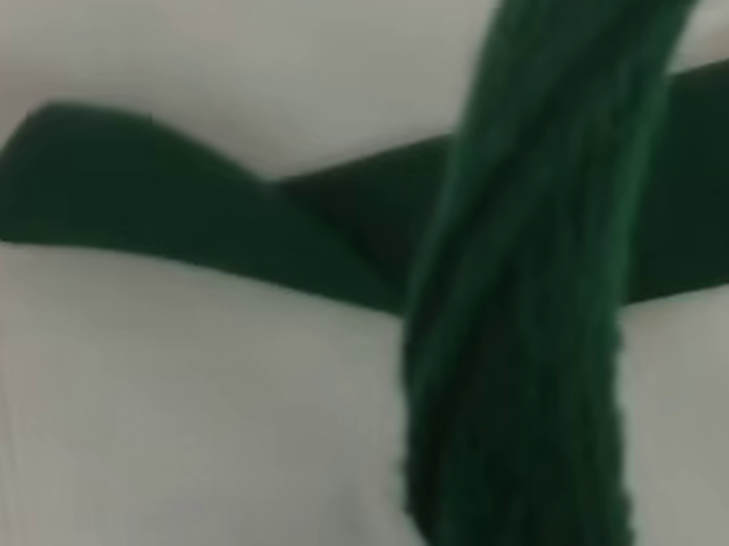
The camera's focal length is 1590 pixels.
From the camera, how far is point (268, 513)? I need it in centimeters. 32.9 cm
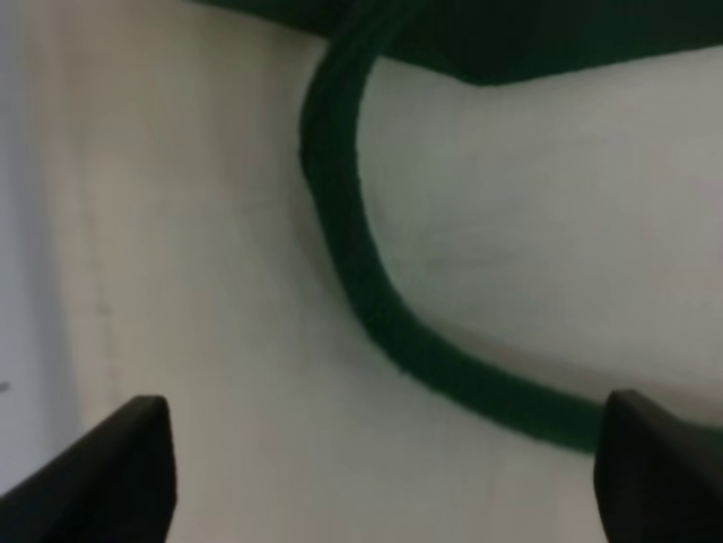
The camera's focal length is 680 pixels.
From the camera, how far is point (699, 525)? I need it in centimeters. 9.1 cm
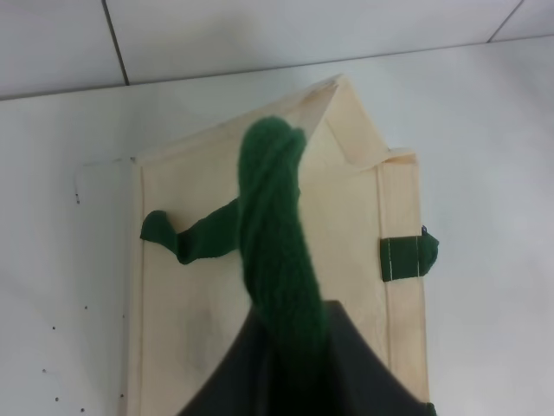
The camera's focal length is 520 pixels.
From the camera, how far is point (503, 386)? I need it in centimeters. 51.1 cm
